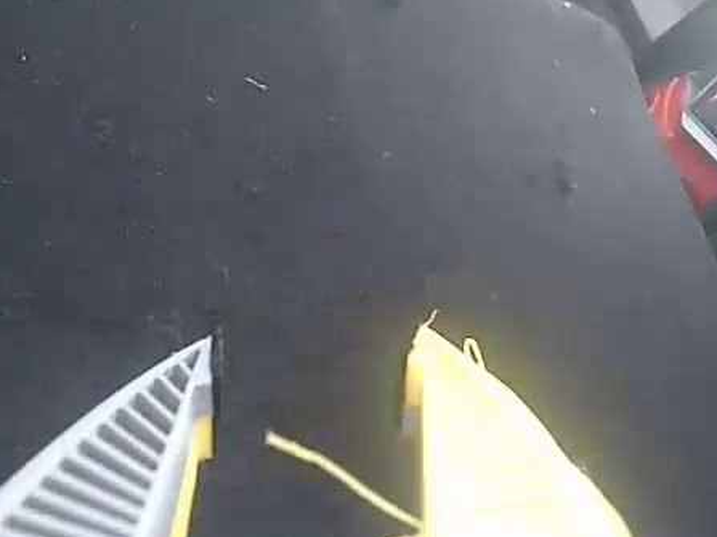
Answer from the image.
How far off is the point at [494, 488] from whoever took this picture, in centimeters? Around 9.4 cm.
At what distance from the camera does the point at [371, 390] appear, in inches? Around 11.2 in.
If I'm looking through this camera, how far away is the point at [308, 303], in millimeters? Around 285 mm.
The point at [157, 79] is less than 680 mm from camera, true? Yes.
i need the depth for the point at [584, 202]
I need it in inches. Around 16.6 in.
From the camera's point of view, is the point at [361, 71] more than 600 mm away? No.
